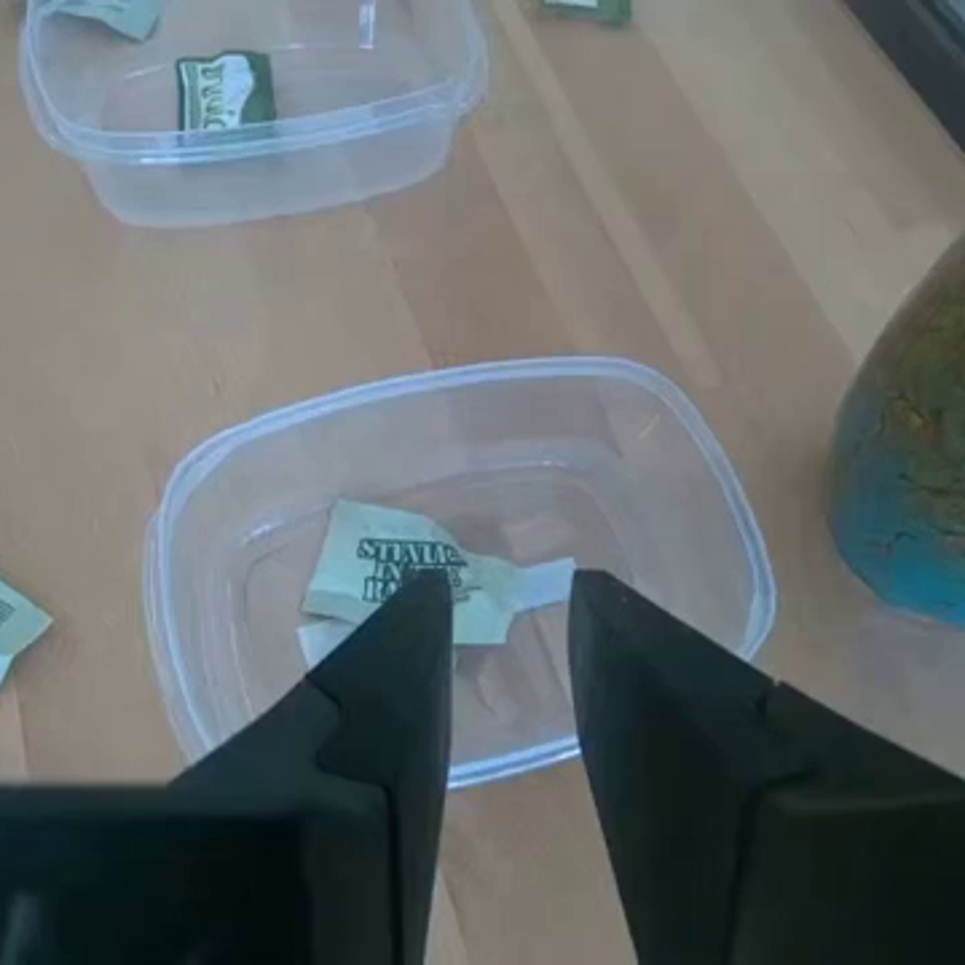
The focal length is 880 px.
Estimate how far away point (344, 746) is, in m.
0.062
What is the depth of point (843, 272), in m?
0.318
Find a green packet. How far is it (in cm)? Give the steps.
Pixel: (223, 81)
Edges: (181, 93), (272, 88)
Size in the image = sqrt((272 - 181)^2 + (93 - 88)^2) = 91 px
True size: about 3.4 cm
Distance from the camera = focal length * true size / size in the image = 880 * 3.4 / 91 = 32.9 cm
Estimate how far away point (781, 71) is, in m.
0.364
